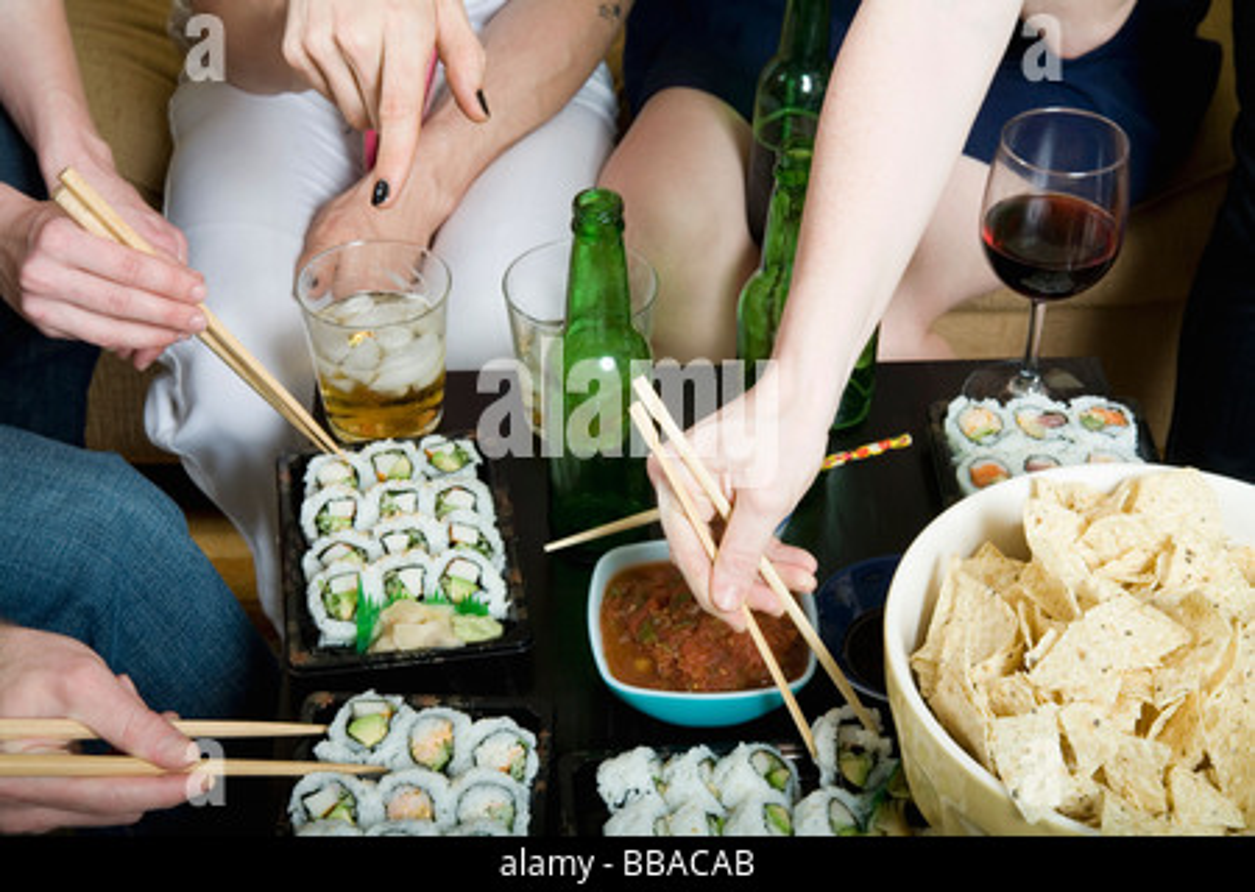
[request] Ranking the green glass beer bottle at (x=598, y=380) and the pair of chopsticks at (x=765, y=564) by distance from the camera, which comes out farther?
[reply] The green glass beer bottle.
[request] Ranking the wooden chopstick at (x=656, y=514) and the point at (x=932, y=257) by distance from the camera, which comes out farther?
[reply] The point at (x=932, y=257).
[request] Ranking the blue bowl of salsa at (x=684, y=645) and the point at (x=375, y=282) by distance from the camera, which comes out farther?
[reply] The point at (x=375, y=282).
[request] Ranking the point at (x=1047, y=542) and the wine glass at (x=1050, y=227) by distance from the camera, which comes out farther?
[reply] The wine glass at (x=1050, y=227).
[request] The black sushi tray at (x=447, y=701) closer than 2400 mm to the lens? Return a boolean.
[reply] True
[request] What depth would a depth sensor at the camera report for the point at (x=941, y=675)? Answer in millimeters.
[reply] 985 mm.
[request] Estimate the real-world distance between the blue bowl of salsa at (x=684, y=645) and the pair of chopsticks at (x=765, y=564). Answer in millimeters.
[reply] 104 mm.
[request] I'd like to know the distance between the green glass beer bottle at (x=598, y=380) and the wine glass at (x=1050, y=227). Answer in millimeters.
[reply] 299 mm.
